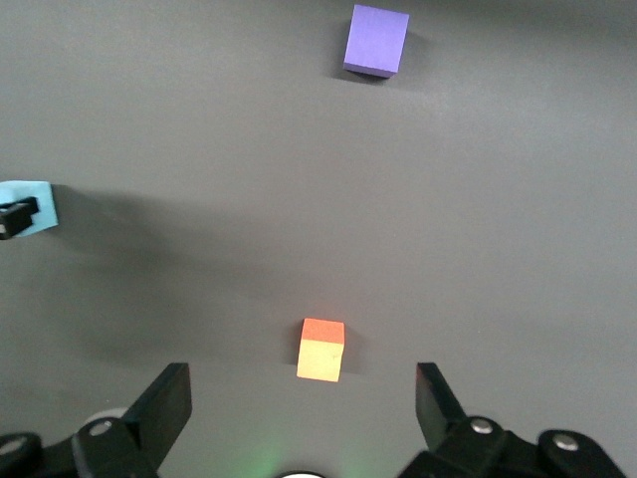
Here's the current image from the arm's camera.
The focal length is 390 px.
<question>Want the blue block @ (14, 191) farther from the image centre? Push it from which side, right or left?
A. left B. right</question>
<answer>B</answer>
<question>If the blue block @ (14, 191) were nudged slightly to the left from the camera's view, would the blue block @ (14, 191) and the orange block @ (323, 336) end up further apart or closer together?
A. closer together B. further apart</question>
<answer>B</answer>
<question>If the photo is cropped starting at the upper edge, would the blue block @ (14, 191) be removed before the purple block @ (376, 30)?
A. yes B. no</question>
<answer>B</answer>
